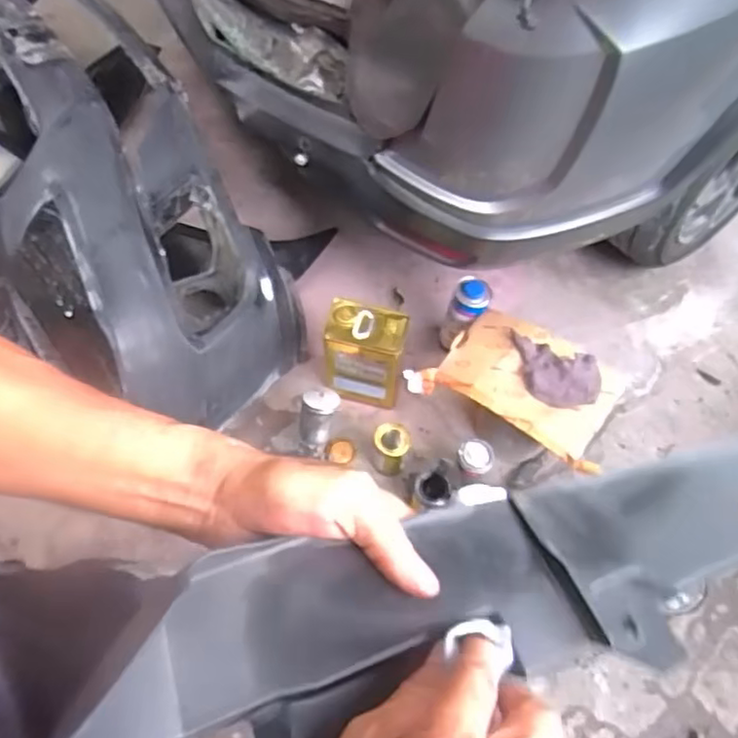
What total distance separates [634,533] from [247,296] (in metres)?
1.02

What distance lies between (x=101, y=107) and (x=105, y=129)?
0.139 ft

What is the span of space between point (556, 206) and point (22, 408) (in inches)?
39.34

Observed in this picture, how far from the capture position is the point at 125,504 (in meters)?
0.35

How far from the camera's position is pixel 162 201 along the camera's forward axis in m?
1.29

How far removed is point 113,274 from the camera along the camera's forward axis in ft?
4.01

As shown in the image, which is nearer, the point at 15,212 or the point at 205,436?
the point at 205,436

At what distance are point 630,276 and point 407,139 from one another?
0.84 m

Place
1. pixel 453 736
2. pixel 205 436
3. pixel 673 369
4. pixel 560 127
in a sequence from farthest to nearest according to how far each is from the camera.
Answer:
pixel 673 369, pixel 560 127, pixel 205 436, pixel 453 736

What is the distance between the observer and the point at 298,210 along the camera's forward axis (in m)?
1.69

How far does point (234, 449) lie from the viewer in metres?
0.35

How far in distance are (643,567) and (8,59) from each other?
138.0 centimetres

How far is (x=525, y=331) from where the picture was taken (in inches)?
52.02

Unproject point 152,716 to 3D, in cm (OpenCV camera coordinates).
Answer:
(-9.2, 14.7, 27.7)

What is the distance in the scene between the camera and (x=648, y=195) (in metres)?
1.20

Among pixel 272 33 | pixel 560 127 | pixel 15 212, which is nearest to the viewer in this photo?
pixel 560 127

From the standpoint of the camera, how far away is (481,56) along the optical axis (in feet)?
2.93

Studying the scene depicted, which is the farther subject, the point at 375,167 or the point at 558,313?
the point at 558,313

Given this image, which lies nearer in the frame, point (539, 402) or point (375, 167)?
point (375, 167)

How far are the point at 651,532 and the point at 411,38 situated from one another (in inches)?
37.03

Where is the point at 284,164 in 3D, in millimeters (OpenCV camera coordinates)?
(-222, -541, 1689)

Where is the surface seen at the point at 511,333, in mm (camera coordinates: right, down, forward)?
(292, -73, 1325)

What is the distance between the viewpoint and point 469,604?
1.098 ft
